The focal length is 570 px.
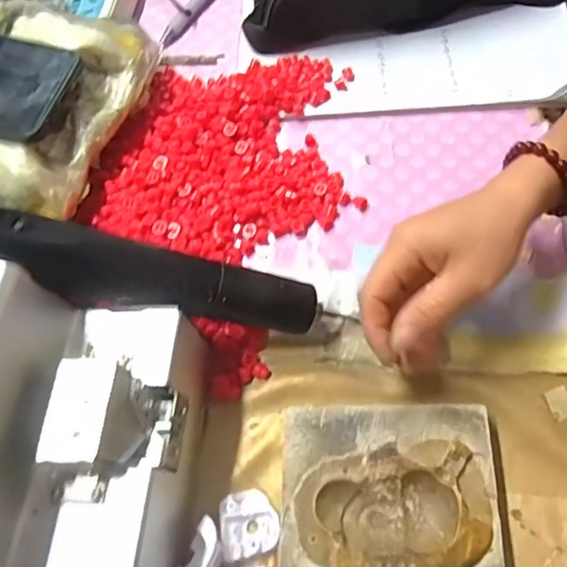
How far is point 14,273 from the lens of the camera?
0.898 ft

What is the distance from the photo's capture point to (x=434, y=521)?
12.56 inches

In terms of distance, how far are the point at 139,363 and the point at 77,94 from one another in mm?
226

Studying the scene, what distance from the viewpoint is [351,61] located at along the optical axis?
1.505 ft

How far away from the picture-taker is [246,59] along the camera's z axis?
49.0cm

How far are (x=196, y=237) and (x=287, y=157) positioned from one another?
0.092m

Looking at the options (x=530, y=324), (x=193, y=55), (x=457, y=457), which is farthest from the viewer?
(x=193, y=55)

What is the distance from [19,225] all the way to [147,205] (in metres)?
0.118

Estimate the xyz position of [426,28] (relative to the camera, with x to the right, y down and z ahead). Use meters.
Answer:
(0.124, -0.222, 0.461)

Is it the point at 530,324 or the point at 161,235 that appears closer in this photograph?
the point at 530,324

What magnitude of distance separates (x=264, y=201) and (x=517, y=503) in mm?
247

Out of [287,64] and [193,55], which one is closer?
[287,64]

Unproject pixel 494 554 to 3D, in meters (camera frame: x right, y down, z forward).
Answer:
(0.109, 0.136, 0.304)

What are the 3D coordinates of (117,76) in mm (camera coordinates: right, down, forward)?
(-126, -159, 437)

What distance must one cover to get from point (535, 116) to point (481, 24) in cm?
10.9

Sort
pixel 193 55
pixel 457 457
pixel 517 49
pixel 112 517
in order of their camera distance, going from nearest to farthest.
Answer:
pixel 112 517
pixel 457 457
pixel 517 49
pixel 193 55

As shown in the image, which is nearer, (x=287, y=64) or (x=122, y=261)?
(x=122, y=261)

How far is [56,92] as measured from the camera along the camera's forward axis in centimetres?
39.7

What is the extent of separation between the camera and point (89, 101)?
0.425 meters

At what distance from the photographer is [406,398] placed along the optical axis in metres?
0.356

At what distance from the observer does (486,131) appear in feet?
1.382

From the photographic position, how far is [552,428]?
0.338m

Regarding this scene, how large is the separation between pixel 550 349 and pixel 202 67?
1.188ft
